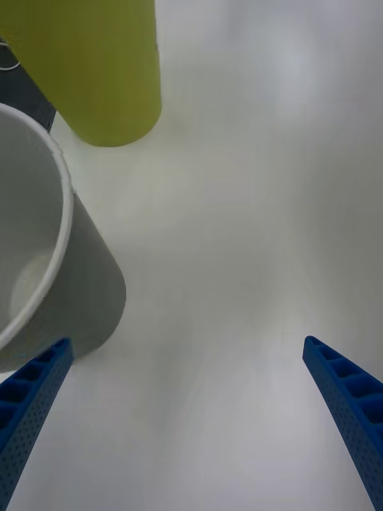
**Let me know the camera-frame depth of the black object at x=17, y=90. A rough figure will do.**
about 0.54 m

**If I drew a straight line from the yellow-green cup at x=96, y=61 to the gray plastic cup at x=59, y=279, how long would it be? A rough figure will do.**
about 0.28 m

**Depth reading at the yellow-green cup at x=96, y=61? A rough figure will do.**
about 0.34 m

